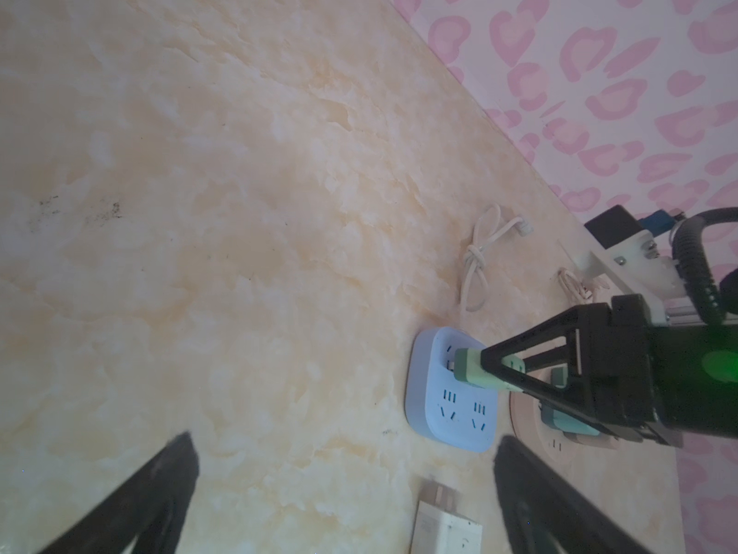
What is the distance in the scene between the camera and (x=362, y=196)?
0.32 metres

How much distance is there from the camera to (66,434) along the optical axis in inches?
6.19

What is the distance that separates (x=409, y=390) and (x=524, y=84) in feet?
1.56

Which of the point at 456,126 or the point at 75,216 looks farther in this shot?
the point at 456,126

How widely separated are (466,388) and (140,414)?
26.6 cm

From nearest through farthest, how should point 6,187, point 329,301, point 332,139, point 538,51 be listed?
point 6,187 → point 329,301 → point 332,139 → point 538,51

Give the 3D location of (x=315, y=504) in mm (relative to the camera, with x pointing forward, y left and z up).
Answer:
(229, 41, -159)

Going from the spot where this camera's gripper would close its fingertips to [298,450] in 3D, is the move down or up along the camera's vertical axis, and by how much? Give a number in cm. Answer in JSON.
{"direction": "down", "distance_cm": 7.2}

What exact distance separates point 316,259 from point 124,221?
143 mm

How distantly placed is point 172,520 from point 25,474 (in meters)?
0.15

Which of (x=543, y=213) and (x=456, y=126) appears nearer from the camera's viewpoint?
(x=456, y=126)

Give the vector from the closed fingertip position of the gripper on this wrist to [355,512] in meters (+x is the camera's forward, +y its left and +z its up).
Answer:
(0.153, 0.003, -0.125)

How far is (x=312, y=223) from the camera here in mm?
280

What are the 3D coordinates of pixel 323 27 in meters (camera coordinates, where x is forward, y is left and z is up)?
(0.343, 0.052, 0.262)

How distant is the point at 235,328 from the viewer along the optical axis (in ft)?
0.73

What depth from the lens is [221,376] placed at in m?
0.21

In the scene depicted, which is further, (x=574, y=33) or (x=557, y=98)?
(x=557, y=98)

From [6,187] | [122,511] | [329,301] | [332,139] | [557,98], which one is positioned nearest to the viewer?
[122,511]

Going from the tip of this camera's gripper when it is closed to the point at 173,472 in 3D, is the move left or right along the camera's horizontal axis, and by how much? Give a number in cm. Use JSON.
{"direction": "left", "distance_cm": 4.3}

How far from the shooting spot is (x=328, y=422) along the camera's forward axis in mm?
249

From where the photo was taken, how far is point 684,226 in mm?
213

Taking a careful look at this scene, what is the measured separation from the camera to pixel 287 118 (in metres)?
0.29

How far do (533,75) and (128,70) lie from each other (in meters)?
0.52

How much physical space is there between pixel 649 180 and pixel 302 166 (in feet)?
1.99

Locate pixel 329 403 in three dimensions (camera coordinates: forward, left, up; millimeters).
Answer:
(253, 34, -97)

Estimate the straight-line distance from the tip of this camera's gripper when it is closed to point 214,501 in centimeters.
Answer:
15.9

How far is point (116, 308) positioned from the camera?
182mm
